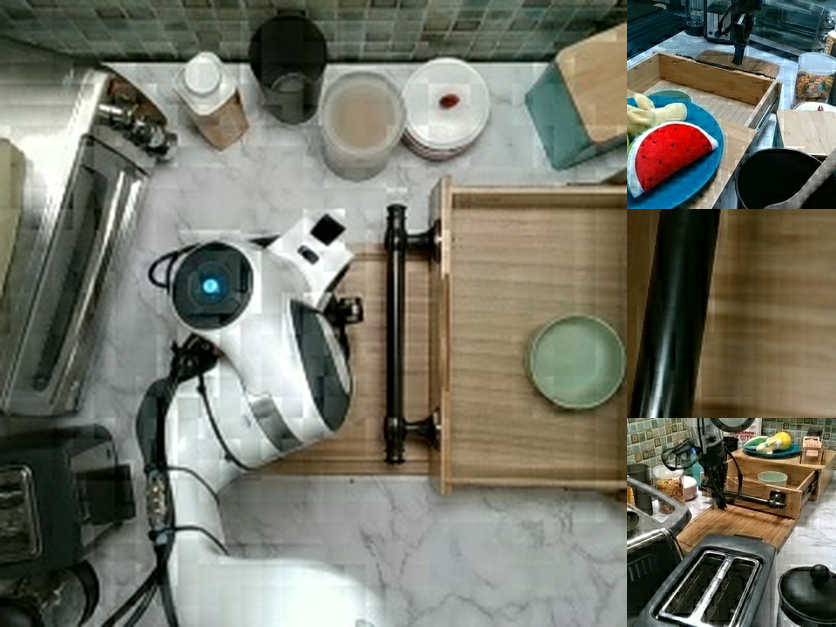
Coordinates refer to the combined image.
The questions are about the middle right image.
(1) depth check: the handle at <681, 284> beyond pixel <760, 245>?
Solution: no
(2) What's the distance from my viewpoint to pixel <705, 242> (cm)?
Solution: 20.0
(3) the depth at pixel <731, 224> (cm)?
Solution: 27.2
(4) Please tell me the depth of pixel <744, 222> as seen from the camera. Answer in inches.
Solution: 10.6
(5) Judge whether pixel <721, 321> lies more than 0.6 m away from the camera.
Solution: no
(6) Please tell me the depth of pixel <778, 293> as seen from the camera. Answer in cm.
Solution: 25.7
